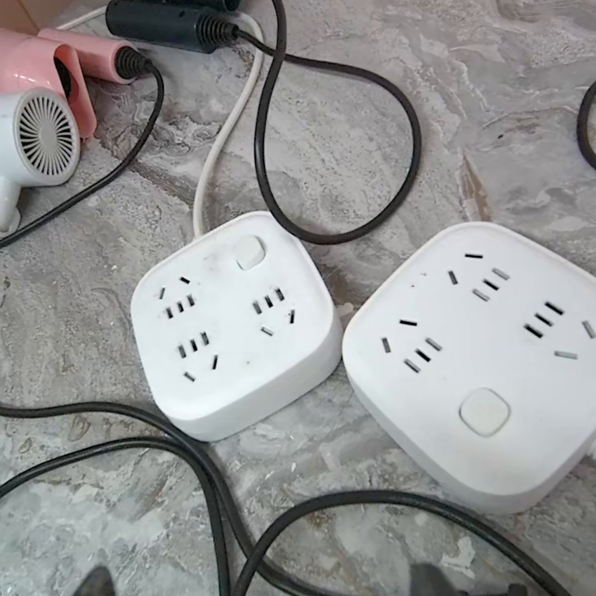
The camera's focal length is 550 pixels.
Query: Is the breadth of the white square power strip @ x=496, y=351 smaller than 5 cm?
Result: Nope
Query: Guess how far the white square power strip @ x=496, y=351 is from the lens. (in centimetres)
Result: It's roughly 21.9 cm from the lens.
